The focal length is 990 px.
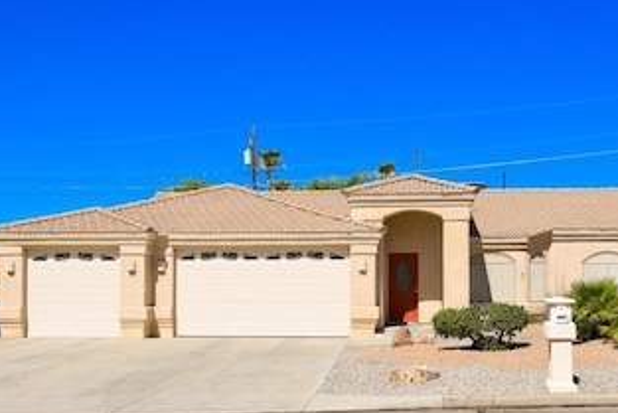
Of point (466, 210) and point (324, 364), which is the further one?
point (466, 210)

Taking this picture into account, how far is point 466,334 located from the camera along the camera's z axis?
21271 millimetres

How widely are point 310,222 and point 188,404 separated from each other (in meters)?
13.9

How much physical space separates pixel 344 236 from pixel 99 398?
505 inches

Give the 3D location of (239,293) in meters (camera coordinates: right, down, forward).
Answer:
(-1.95, 2.47, 28.04)

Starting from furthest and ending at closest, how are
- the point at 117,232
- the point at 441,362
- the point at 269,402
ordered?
the point at 117,232, the point at 441,362, the point at 269,402

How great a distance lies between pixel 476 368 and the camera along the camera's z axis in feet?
59.3

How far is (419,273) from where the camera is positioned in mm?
32201

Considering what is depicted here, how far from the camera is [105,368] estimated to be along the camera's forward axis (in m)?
20.1

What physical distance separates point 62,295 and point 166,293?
3048 millimetres

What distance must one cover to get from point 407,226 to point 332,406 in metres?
18.7

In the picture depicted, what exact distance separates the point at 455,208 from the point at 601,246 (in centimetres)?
601

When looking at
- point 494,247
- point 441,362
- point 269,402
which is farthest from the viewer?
point 494,247

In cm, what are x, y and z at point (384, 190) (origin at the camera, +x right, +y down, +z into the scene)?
(228, -47, 3004)

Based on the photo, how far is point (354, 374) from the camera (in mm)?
17751

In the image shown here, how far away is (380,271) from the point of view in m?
29.1

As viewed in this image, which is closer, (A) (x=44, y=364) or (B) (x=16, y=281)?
(A) (x=44, y=364)

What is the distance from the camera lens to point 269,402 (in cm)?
1461

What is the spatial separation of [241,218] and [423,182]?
219 inches

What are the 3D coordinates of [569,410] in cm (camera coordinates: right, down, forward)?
(354, 276, 1329)

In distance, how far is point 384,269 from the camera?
30.7m

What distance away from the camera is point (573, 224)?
1343 inches

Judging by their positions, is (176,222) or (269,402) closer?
(269,402)
